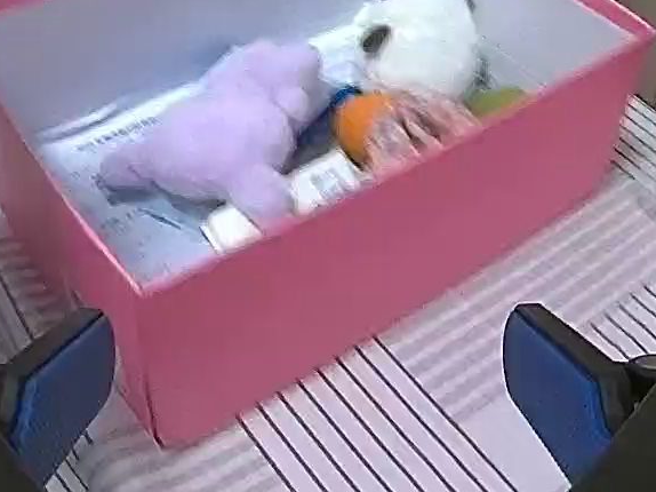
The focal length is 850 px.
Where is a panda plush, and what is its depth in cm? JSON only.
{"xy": [416, 33], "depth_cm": 45.7}
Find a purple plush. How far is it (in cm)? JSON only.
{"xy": [225, 141], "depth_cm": 39.0}
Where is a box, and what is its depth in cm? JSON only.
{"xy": [98, 33], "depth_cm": 44.3}
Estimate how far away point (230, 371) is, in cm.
31.7
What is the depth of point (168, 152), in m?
0.401
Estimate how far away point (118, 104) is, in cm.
48.0
